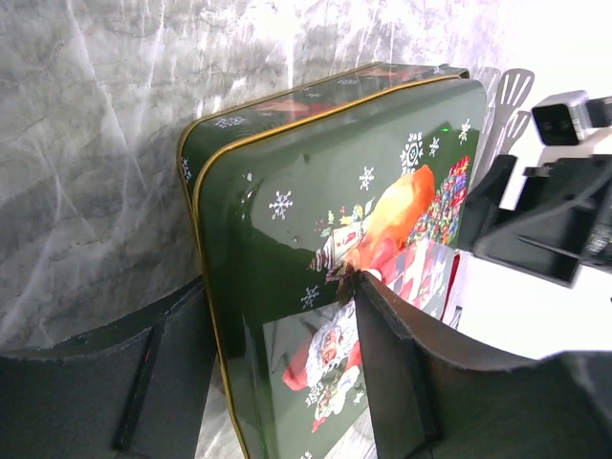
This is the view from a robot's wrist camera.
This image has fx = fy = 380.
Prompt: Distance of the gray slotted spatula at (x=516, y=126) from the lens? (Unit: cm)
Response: 71.5 cm.

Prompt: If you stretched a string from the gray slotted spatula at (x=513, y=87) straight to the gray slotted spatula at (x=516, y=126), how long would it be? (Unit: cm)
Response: 9.8 cm.

